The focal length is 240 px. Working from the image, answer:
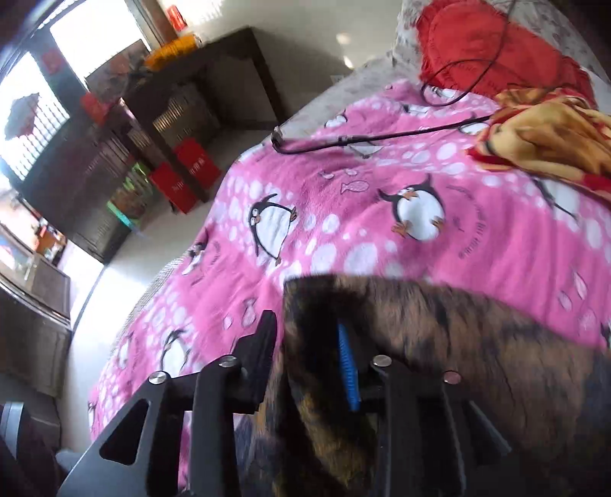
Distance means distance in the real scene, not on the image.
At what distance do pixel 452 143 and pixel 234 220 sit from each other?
0.709ft

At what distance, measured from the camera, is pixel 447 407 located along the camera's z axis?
0.052 m

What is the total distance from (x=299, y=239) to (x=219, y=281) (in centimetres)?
8.2

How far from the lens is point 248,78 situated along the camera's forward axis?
3.966 ft

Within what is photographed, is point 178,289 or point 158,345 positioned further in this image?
point 178,289

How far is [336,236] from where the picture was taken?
0.476 ft

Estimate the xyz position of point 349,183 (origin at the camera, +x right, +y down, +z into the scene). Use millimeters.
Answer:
(31, -51, 158)

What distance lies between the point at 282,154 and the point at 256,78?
4.852ft

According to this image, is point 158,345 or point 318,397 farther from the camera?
point 158,345

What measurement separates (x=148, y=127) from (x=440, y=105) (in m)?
1.136

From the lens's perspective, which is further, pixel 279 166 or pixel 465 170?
pixel 279 166

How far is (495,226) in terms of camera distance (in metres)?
0.102

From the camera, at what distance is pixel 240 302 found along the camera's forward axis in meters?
0.166

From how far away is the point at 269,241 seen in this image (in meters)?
0.181

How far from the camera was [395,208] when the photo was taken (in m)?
0.134

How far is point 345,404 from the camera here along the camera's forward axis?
3.39 inches

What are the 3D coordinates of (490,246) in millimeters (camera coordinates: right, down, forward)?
(102, -6, 101)

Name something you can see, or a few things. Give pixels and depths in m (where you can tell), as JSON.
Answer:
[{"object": "yellow-and-red blanket", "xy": [546, 134]}, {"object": "garment", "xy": [458, 363], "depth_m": 0.076}, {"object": "dark table", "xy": [266, 82], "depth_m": 1.191}, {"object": "red cushion", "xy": [489, 50]}, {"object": "black cable", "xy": [382, 136]}]
